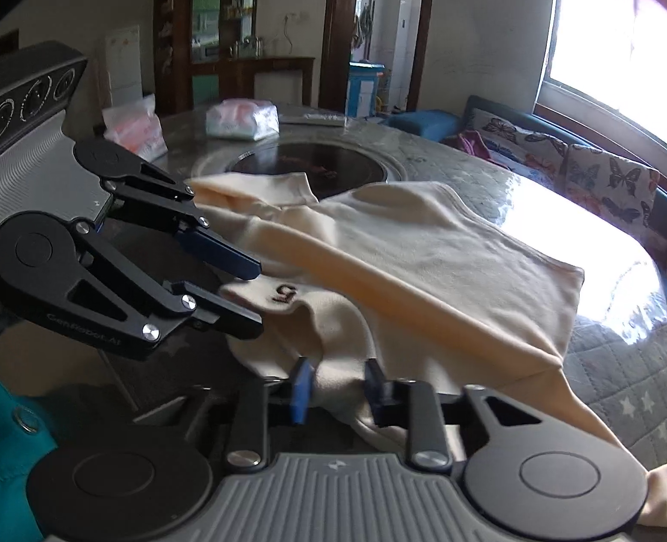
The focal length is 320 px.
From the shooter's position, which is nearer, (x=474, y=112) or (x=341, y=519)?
(x=341, y=519)

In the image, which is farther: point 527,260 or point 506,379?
point 527,260

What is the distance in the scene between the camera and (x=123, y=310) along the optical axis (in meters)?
0.112

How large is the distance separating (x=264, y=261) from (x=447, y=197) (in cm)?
23.8

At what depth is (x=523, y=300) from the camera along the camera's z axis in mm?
252

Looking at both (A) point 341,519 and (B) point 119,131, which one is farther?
(B) point 119,131

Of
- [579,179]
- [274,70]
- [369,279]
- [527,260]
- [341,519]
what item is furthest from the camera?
[274,70]

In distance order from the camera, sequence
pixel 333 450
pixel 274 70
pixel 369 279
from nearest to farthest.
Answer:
1. pixel 333 450
2. pixel 369 279
3. pixel 274 70

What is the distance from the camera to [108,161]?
15.2 centimetres

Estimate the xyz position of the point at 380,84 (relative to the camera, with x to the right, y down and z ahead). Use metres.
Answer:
(0.632, -2.542, 3.774)

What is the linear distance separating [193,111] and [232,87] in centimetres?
160.6

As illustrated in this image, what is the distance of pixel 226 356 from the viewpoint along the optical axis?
199 mm

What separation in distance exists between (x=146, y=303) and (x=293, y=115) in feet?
2.169

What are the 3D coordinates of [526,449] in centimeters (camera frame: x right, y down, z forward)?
(4.2, 3.8, 5.2)

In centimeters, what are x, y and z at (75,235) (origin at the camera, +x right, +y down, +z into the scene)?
(-12.0, -1.9, 11.3)

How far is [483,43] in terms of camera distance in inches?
58.00

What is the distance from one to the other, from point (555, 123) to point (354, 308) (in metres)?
2.377

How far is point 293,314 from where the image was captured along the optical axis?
182mm

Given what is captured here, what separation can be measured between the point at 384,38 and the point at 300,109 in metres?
4.112

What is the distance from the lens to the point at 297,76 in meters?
2.423

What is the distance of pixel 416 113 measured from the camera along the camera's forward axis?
150.5 cm

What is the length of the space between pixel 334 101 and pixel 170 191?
280.0cm

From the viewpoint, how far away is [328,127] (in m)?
0.644
